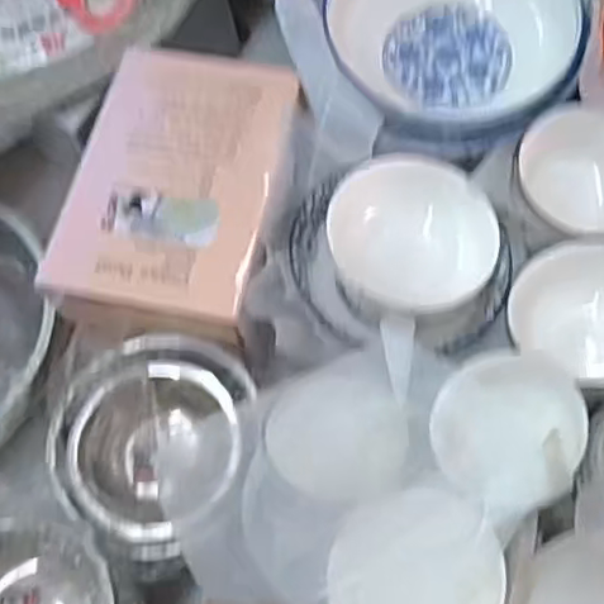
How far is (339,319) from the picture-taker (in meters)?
0.727

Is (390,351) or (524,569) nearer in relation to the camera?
(524,569)

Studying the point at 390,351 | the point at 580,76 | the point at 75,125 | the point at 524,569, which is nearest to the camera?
the point at 524,569

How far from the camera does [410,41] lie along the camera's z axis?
0.813 m

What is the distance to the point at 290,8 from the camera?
74.8cm

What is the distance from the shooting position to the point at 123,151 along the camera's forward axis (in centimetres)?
72.4

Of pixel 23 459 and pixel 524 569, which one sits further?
pixel 23 459

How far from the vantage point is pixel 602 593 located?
1.893 ft

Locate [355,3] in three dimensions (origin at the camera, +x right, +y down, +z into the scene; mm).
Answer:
(54, -299, 795)

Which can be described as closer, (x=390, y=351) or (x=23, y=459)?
(x=390, y=351)

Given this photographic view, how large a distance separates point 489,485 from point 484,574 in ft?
0.195

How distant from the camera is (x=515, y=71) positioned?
79.1 centimetres

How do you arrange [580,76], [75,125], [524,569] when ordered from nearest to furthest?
[524,569] < [580,76] < [75,125]

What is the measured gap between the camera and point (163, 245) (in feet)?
2.254

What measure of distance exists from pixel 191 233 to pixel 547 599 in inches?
15.69

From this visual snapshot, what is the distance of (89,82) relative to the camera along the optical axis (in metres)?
0.783

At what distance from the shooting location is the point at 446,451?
0.587 m

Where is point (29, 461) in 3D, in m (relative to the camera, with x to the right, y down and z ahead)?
(-0.230, 0.135, 0.714)

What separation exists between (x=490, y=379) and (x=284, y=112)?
0.304 meters

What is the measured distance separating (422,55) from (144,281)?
0.369 m

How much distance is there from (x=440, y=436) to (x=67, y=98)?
0.477 m

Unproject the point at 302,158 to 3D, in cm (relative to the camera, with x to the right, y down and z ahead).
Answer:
(0.1, -13.1, 73.2)

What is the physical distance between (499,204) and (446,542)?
0.946ft
